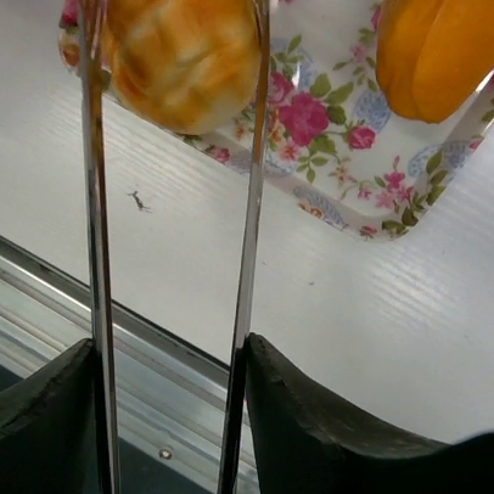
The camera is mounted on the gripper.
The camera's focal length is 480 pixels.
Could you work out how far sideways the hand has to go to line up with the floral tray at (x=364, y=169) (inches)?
Estimate: 3.8 in to the right.
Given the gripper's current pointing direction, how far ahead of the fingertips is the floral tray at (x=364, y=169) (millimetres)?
121 mm or so.
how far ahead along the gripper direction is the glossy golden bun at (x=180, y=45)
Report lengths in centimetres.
About 12.2 cm.
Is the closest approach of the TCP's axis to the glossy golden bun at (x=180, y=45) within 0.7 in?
No.
